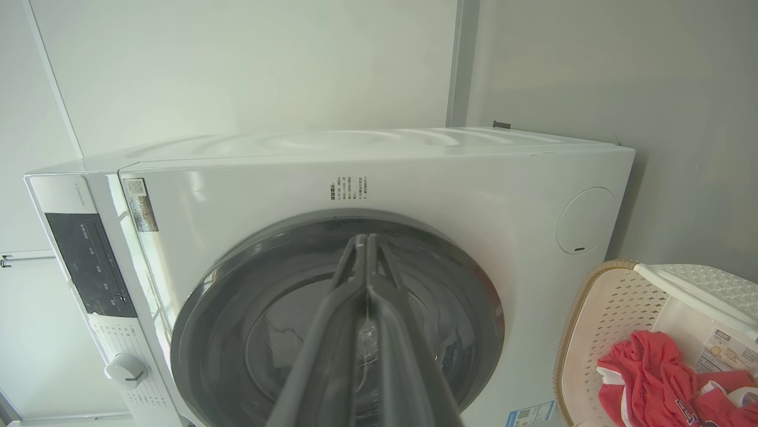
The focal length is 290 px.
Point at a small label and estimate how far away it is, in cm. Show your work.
Location: (348, 187)
Endpoints: (329, 187), (368, 187)
Span in pixels = 368 - 329 = 39 px
Real span ≈ 4.6 cm
Depth = focal length × real span / span in pixels = 290 × 4.6 / 39 = 34.2 cm
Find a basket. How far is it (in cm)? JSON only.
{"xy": [675, 309], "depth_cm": 39.4}
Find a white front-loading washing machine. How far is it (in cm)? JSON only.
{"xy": [504, 247], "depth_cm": 44.1}
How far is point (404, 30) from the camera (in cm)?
79.7
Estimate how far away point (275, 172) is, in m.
0.336
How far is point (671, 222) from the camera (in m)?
0.408
